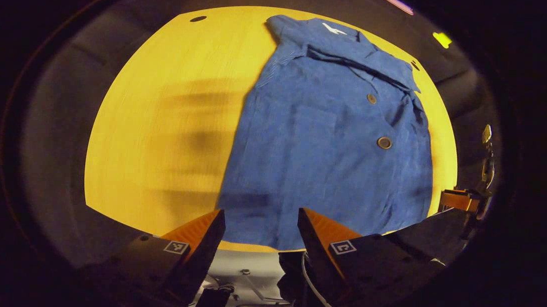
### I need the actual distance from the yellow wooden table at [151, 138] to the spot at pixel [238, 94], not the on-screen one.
~15.2 centimeters

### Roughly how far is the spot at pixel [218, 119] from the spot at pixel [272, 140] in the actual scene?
~8.0 centimeters

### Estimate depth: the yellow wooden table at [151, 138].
~19.0 centimeters

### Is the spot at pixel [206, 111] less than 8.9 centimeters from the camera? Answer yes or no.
no

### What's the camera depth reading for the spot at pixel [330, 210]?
~19.6 centimeters

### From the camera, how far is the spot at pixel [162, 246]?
~6.1 centimeters

